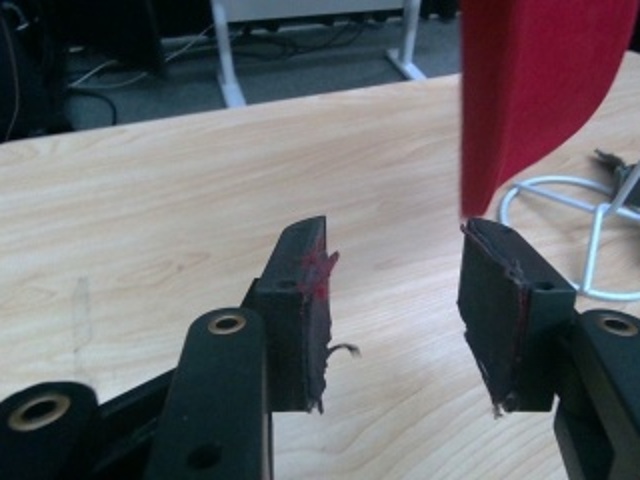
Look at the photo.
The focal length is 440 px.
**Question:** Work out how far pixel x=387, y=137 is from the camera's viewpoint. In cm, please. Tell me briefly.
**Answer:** Depth: 42.3cm.

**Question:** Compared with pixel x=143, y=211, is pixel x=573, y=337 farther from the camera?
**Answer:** Nope.

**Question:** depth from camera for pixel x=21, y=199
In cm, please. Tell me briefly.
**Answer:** Approximately 35.9cm.

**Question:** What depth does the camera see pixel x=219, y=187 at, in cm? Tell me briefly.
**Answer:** Approximately 37.0cm.

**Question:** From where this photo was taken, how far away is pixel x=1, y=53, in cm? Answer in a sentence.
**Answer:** I'd estimate 117.0cm.

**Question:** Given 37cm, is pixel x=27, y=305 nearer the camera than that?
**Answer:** Yep.

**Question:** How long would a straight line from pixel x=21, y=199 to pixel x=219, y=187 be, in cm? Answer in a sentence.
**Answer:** I get 15.1cm.

